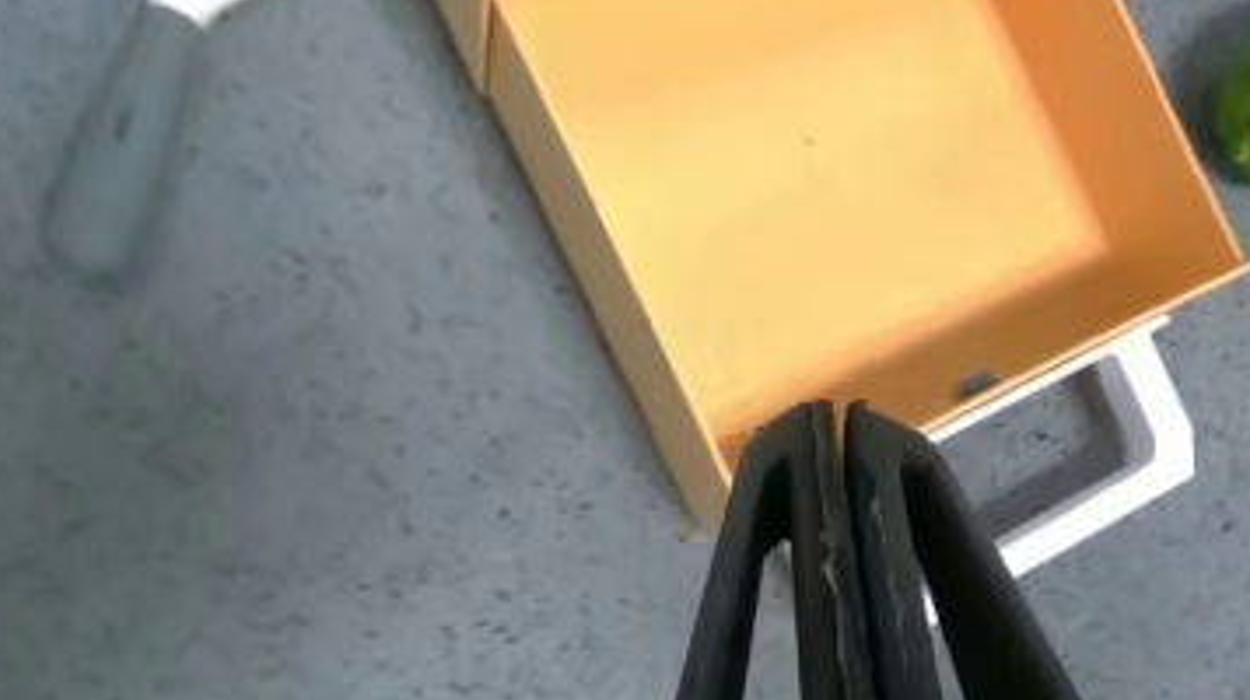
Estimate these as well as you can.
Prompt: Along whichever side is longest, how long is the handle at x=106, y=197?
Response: I'd put the handle at x=106, y=197 at 85 millimeters.

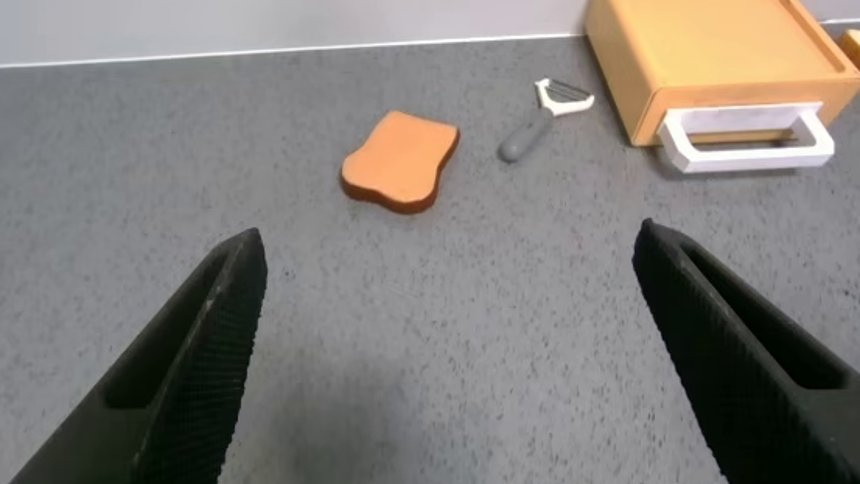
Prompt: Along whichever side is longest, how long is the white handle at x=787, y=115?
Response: I'd put the white handle at x=787, y=115 at 153 millimeters.

